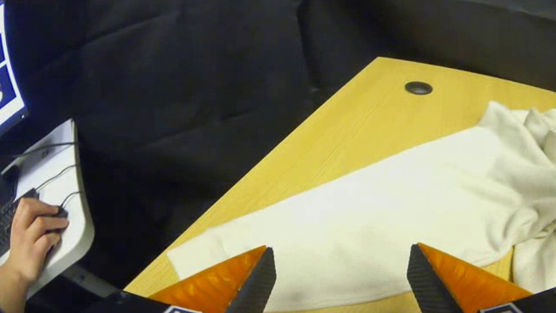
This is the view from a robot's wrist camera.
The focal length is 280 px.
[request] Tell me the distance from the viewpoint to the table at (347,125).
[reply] roughly 40.8 cm
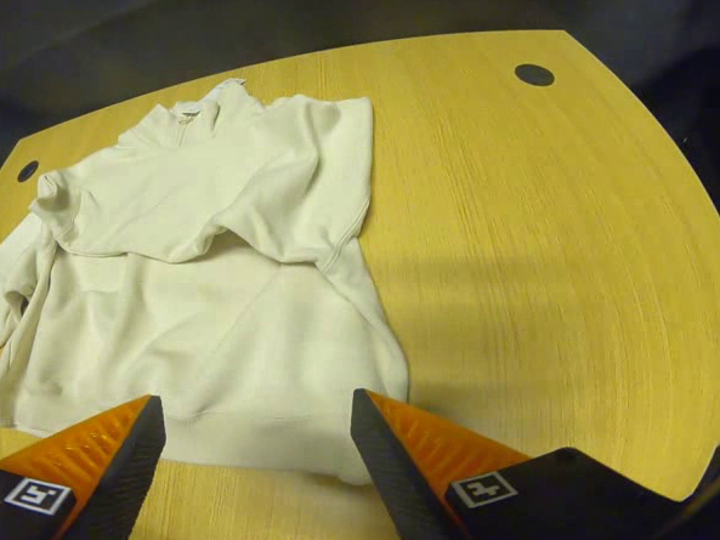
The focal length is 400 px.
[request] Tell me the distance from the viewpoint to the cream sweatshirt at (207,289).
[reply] roughly 32.7 cm
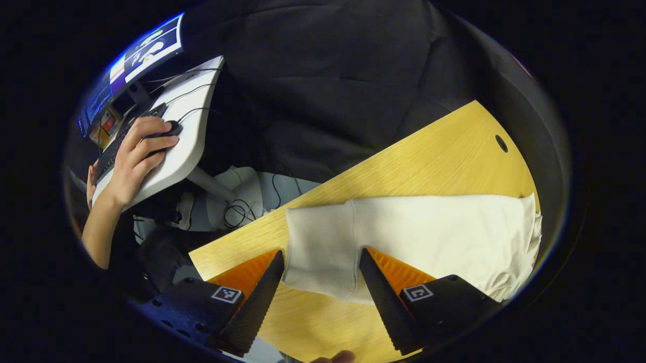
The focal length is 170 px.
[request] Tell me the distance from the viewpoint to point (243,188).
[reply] roughly 127.4 cm
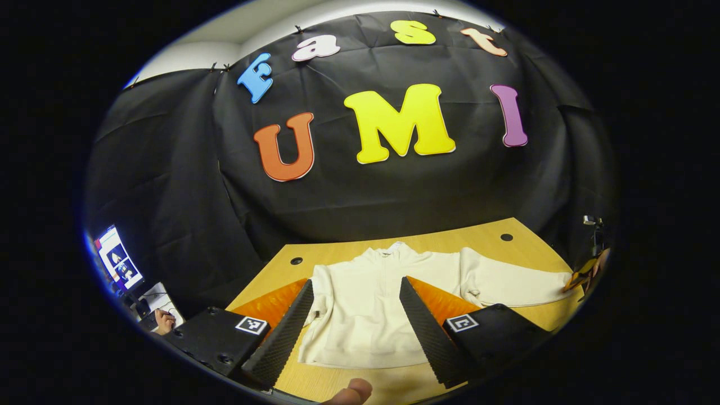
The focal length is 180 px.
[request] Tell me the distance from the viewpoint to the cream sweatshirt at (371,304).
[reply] roughly 39.1 cm
